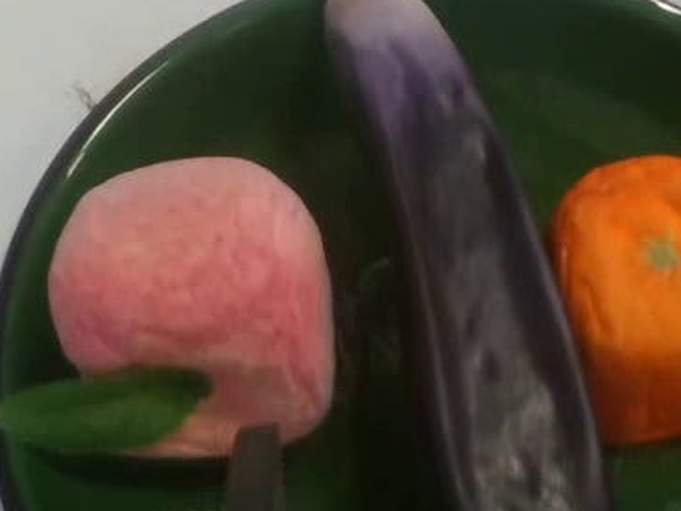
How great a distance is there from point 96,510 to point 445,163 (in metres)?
0.116

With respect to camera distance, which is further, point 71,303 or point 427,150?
point 427,150

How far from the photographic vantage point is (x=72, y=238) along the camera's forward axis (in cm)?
24.2

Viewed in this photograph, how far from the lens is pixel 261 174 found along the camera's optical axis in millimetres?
260

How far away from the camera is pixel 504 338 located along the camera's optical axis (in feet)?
0.803

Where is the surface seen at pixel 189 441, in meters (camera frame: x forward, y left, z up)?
(0.258, 0.035, -0.043)

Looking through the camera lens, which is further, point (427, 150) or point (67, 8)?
point (67, 8)

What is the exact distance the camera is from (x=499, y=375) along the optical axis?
24.2 centimetres

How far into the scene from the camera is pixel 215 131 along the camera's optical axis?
31.6 cm

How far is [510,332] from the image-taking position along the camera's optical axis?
24.5cm

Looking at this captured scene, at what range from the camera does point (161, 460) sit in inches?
10.92

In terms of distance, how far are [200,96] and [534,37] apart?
0.096m

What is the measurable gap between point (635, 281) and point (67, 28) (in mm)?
200

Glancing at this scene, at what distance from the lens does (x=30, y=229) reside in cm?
28.0

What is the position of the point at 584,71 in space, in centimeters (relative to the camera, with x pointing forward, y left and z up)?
(31.8, -6.9, 5.2)

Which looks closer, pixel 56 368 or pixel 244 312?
pixel 244 312

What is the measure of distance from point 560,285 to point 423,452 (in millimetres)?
49

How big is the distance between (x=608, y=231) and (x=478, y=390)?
0.156 ft

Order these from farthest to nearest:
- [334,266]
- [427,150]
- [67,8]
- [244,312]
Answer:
[67,8] > [334,266] > [427,150] > [244,312]

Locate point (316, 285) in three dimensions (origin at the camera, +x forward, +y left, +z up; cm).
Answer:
(24.9, 0.5, -0.7)

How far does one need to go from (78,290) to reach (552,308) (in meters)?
0.103

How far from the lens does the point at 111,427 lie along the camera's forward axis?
9.81 inches

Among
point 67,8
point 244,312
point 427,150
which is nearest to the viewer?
point 244,312
